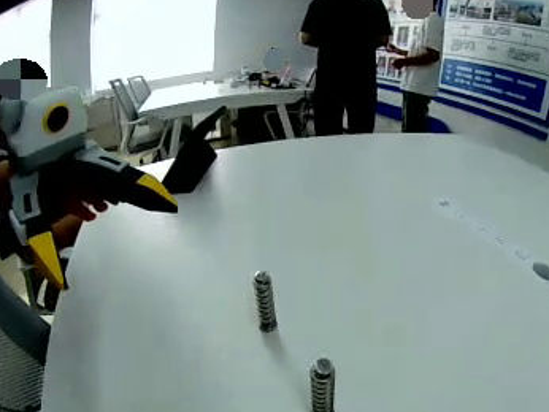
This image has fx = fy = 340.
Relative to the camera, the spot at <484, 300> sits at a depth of 29.1 centimetres.
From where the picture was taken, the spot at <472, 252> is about 37.5 centimetres away.
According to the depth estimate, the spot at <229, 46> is 432.9 centimetres from the camera.
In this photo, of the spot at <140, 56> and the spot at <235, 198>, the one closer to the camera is the spot at <235, 198>.
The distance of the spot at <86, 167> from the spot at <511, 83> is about 251.1 centimetres.
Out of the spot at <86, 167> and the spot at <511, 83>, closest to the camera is the spot at <86, 167>.
